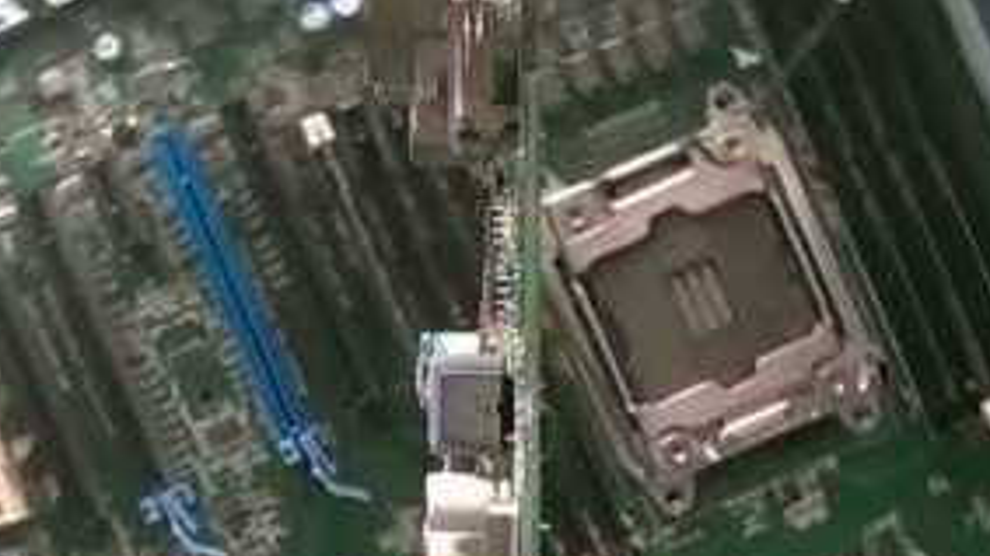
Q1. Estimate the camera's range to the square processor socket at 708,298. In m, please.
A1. 0.37

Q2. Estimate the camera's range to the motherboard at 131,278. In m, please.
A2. 0.38

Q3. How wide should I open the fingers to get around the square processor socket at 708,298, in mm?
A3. 74

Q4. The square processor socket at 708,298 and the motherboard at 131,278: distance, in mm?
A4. 158

